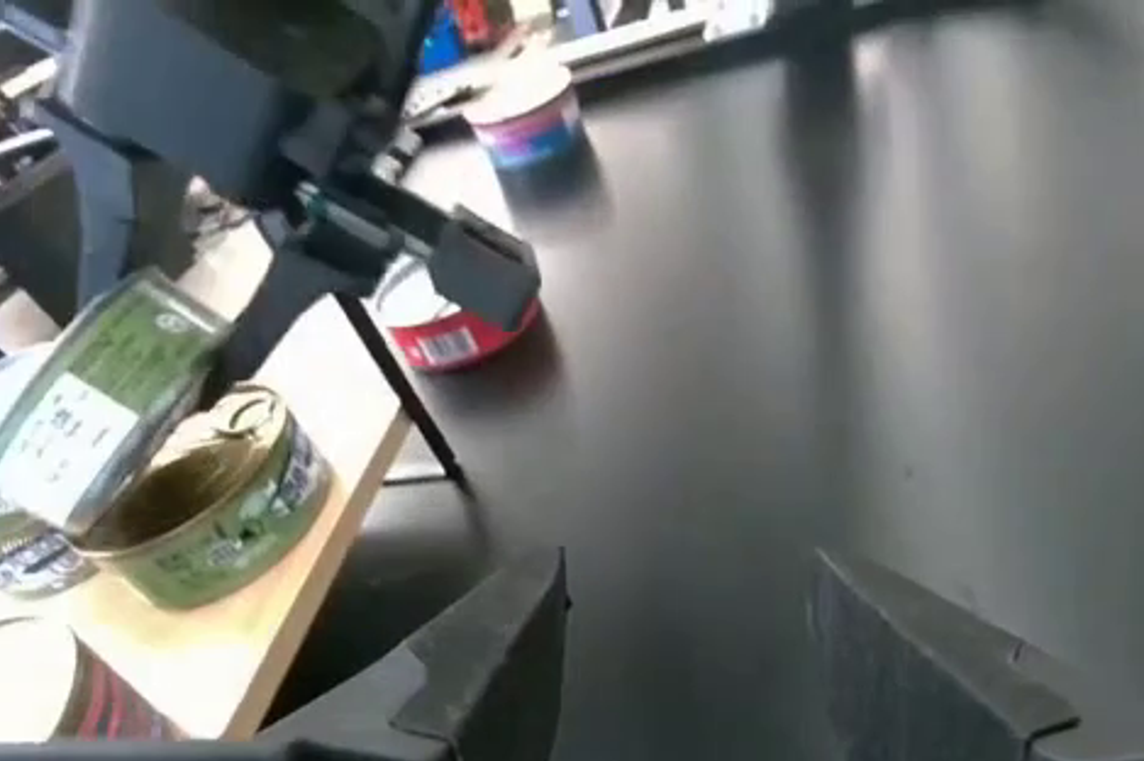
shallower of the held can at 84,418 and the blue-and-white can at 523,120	the held can
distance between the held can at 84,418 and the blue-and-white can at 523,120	423 millimeters
